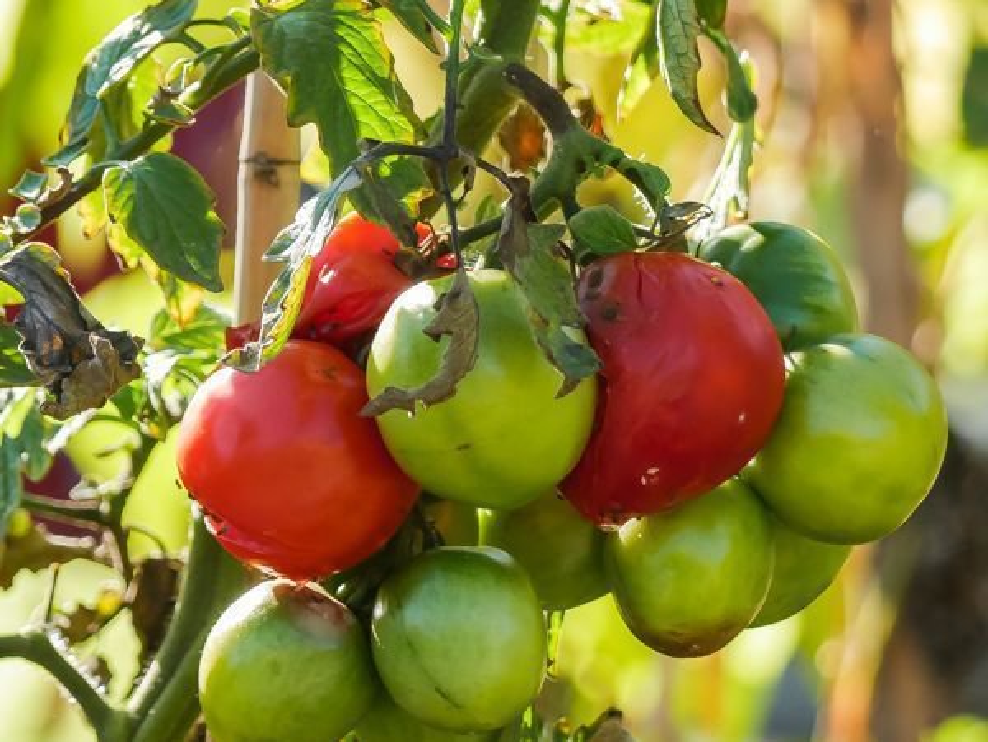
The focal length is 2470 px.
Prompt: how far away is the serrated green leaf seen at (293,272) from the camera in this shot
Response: 25.2in

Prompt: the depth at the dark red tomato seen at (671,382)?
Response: 26.4in

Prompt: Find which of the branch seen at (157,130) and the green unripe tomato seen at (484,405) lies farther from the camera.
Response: The branch

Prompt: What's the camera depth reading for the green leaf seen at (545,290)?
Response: 25.1in

